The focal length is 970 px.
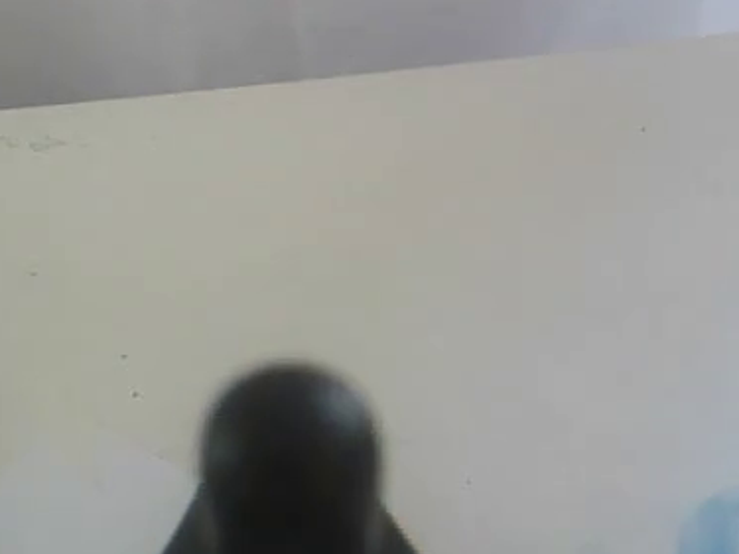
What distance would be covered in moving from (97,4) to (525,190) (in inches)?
12.08

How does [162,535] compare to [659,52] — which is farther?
[659,52]

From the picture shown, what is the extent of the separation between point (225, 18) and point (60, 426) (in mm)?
320

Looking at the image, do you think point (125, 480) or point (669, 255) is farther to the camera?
point (669, 255)

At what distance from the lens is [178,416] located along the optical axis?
408mm

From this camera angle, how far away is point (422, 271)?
457mm

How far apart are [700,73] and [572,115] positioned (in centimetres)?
7.4

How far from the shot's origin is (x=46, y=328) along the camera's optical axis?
17.51 inches

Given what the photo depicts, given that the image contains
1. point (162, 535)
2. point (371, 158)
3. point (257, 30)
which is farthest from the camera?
point (257, 30)

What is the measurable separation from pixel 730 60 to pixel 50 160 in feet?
1.217

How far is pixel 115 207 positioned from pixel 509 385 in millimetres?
224

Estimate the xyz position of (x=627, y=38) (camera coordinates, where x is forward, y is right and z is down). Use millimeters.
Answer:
(645, 162, -151)

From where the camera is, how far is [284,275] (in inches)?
18.09

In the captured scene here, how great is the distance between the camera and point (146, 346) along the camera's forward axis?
434mm

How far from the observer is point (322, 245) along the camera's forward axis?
0.471 m

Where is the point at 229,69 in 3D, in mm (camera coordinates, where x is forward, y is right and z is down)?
(653, -95, -140)

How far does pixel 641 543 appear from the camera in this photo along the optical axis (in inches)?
14.27

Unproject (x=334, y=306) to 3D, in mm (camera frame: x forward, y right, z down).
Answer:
(445, -16, 14)

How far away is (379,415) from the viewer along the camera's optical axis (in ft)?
1.324

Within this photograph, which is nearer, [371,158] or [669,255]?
[669,255]

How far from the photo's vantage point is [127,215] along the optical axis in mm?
494

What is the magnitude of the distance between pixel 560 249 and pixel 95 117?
0.897 feet

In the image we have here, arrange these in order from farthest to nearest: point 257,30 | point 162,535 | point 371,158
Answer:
point 257,30 > point 371,158 > point 162,535
